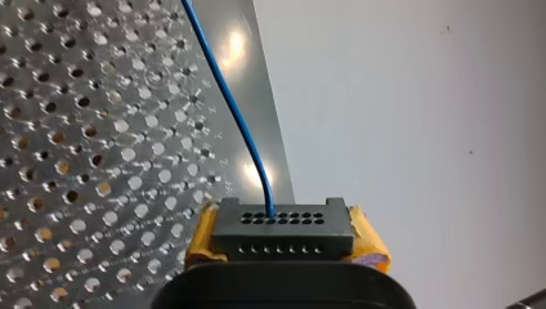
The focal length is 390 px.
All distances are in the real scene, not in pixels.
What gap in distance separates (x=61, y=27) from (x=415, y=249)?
1.194 feet

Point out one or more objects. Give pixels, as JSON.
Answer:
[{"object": "black connector", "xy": [281, 229]}, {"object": "blue cable", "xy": [238, 116]}]

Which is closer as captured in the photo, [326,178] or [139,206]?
[139,206]

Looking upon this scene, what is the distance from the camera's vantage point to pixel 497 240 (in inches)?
17.27

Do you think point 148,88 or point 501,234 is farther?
point 501,234

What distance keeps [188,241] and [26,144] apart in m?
0.120

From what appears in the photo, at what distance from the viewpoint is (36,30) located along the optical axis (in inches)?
9.69

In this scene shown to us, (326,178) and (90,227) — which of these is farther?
(326,178)

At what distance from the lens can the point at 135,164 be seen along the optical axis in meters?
0.265

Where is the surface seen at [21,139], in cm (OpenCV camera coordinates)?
(-15.8, -1.6, 24.2)

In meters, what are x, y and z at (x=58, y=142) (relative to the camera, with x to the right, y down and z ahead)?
(-0.139, -0.015, 0.250)

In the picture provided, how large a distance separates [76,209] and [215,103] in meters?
0.117

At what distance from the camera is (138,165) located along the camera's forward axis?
10.45 inches

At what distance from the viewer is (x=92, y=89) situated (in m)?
0.256

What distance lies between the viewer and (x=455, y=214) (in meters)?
0.419

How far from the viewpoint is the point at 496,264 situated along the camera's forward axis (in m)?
0.437

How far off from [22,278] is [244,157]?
16.2 cm

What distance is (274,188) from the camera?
0.300 m
